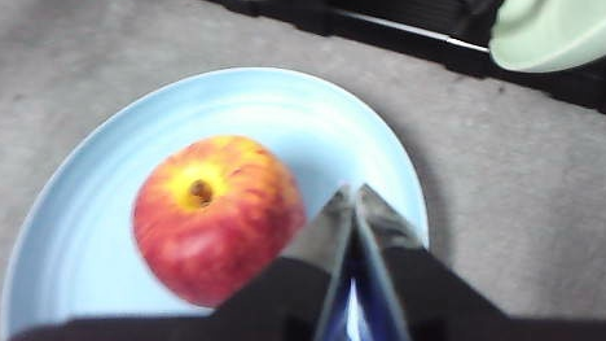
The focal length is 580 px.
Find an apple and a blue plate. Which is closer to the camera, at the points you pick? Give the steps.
Apple: at (219, 208), depth ~ 23.1 cm
Blue plate: at (78, 266), depth ~ 29.9 cm
Compare the depths: 23.1 < 29.9
Closer: apple
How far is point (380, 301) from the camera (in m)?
0.092
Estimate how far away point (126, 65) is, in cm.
37.7
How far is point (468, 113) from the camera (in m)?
0.321
